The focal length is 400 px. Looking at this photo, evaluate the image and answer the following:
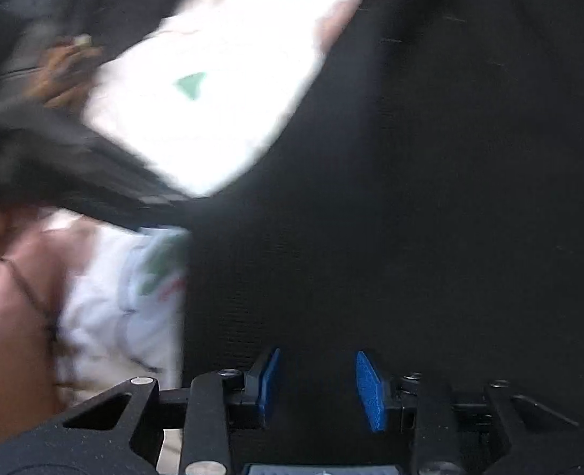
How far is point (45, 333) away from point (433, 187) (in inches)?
12.20

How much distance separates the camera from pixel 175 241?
27.8cm

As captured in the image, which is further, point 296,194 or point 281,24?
point 281,24

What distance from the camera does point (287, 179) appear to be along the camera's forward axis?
0.25 meters

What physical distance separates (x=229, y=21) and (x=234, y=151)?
0.706ft

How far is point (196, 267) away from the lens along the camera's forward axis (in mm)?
239

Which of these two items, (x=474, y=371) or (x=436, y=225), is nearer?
(x=474, y=371)

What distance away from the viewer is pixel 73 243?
335 millimetres

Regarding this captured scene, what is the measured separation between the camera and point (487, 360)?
158mm

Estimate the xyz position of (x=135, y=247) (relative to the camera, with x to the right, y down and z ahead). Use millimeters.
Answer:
(-126, 7, 302)

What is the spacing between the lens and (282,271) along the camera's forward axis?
0.22m

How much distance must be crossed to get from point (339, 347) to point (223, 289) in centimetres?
7.7

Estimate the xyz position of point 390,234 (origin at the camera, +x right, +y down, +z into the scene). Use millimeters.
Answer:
(52, -2, 206)

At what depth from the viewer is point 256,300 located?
8.59 inches

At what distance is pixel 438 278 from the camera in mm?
186

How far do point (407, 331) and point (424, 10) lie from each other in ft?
0.84

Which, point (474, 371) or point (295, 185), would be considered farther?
point (295, 185)
